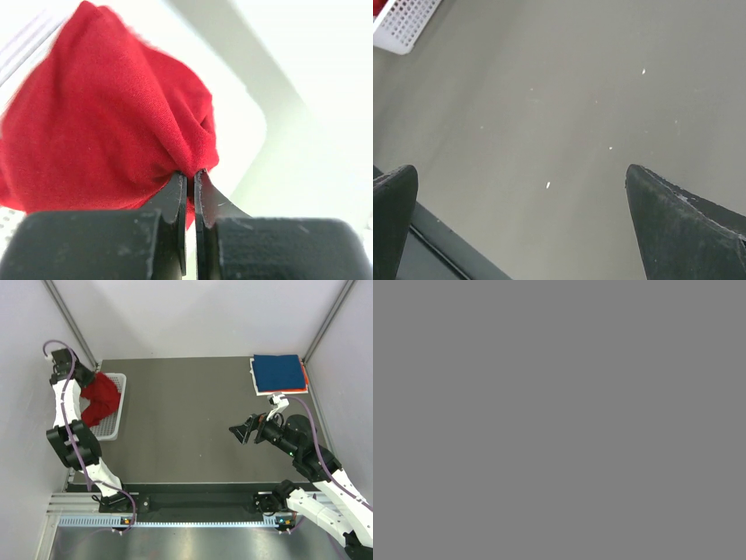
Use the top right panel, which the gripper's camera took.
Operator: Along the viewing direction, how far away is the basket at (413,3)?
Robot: Approximately 587 mm.
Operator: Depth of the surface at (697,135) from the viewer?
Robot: Approximately 402 mm.
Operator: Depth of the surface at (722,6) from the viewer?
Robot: Approximately 441 mm.
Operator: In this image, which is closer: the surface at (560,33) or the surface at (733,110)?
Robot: The surface at (733,110).
